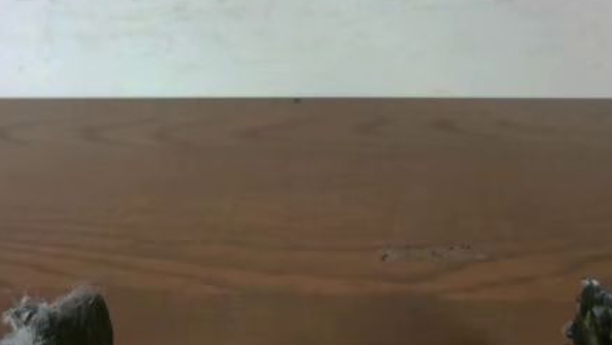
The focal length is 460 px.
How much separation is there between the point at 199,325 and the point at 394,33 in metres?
0.423

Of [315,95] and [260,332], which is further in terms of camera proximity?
[315,95]

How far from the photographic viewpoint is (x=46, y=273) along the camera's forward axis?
364mm

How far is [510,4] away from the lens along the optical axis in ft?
1.771

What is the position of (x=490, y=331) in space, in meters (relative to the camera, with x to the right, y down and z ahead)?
(0.120, 0.103, 0.292)

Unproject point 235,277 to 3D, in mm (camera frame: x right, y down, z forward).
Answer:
(-53, 79, 348)

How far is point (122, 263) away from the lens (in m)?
0.370

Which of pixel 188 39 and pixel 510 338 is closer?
pixel 510 338

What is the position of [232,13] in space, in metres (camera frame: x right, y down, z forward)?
(-0.092, -0.199, 0.585)

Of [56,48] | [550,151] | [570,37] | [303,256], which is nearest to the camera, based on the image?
[303,256]

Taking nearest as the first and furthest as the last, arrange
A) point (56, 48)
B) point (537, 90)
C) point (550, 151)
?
point (550, 151), point (537, 90), point (56, 48)

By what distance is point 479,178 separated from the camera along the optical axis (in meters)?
0.443

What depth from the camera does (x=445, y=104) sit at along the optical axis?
588 millimetres

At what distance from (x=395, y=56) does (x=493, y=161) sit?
0.199 m

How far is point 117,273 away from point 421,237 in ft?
0.788

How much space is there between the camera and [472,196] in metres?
0.417

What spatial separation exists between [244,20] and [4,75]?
35.8 cm

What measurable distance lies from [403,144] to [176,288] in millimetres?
286

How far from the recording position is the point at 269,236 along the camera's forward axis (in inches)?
15.21

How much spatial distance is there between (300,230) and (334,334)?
0.110 metres

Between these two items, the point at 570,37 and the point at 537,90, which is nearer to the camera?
the point at 570,37

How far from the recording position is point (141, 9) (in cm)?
59.5

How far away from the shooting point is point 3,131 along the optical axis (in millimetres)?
586
